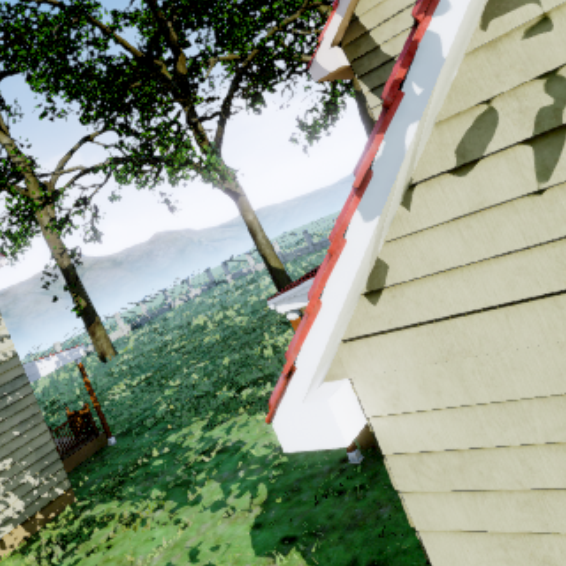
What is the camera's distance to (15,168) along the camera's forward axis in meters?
23.1

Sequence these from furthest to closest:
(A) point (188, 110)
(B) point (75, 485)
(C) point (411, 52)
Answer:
(A) point (188, 110) > (B) point (75, 485) > (C) point (411, 52)

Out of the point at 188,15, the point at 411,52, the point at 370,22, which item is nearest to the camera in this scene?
the point at 411,52

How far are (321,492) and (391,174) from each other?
8.19 meters

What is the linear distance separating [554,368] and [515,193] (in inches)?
35.9

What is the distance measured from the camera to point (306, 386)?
11.9ft

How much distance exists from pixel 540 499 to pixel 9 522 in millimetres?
12823

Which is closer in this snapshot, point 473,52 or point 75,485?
point 473,52

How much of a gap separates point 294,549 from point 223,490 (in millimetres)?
3065

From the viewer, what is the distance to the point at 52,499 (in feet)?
45.2

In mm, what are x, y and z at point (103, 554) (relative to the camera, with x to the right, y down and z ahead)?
(-3398, 4947, 10898)

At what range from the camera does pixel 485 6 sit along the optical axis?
2.70 m

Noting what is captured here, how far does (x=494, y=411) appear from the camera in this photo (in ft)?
11.1

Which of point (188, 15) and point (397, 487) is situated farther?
point (188, 15)

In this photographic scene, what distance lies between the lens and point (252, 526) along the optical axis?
9.91 metres

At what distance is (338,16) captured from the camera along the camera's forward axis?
7683mm

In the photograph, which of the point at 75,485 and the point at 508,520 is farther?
the point at 75,485

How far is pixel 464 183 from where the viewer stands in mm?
3038

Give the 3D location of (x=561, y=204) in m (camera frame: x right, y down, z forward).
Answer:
(1.30, -0.40, 2.86)

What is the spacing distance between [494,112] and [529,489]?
6.65ft

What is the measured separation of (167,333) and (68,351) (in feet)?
63.8

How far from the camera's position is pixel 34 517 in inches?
527

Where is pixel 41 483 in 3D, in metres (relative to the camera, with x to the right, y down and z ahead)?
(-5.84, 4.73, 13.66)
